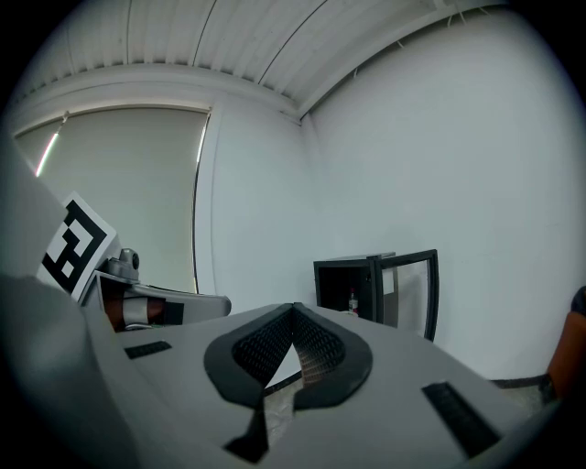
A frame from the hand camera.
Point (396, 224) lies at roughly 0.78 m from the camera.
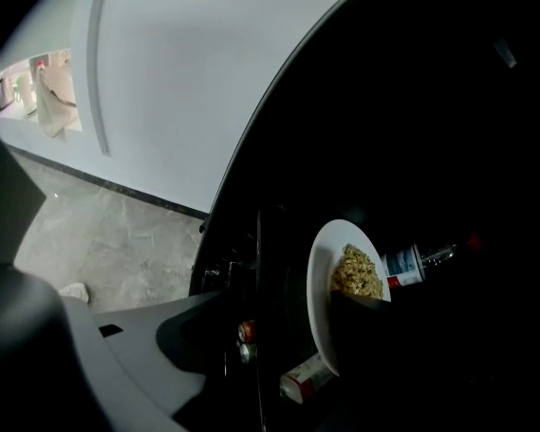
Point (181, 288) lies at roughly 0.58 m from the camera.
